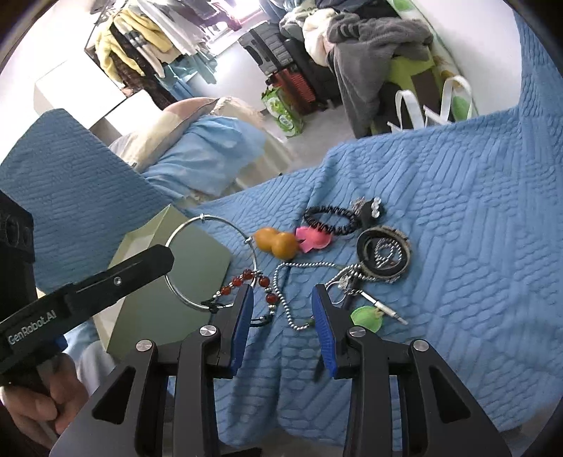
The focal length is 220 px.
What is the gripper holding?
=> It doesn't appear to be gripping anything, as its jaws are apart.
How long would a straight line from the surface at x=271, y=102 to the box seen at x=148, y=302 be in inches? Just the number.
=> 53.3
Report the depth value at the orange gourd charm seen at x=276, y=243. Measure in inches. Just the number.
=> 8.1
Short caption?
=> Small accessories on a quilted surface
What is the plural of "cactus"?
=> Cacti or cactuses
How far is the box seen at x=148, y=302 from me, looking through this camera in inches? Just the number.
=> 7.0
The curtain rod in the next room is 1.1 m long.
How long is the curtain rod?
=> The curtain rod is 1.1 m long.
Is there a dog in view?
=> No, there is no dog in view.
